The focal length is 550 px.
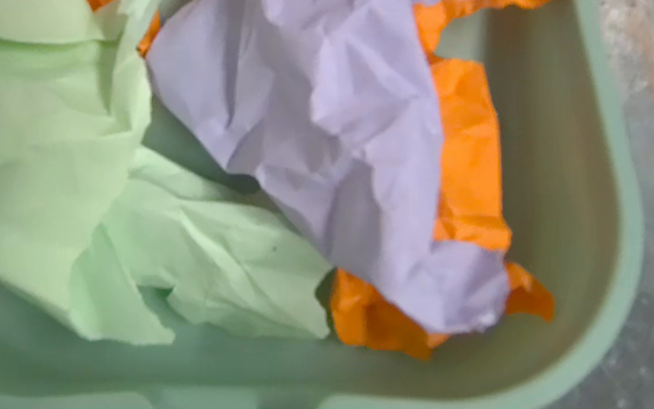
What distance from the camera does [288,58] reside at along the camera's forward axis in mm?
87

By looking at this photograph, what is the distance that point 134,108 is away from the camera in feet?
0.305

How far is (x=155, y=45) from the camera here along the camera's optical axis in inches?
3.85

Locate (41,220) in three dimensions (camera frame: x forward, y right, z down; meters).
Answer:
(0.091, -0.050, 0.003)

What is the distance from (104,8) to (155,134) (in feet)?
0.080

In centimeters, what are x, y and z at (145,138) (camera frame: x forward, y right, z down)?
(10.1, -3.5, -1.2)

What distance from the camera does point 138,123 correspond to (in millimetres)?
94

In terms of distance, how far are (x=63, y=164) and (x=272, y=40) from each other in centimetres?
4.2

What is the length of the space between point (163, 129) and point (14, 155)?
0.027 metres

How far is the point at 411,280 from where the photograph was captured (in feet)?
0.292

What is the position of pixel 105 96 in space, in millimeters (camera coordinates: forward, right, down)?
(94, -40, -18)

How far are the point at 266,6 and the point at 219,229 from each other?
0.125ft

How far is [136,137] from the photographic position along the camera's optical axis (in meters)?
0.094

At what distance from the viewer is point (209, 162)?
10.3 centimetres

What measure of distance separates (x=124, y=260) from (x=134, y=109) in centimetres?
2.7

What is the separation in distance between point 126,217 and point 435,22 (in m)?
0.066

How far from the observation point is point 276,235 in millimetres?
100

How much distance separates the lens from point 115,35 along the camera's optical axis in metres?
0.095
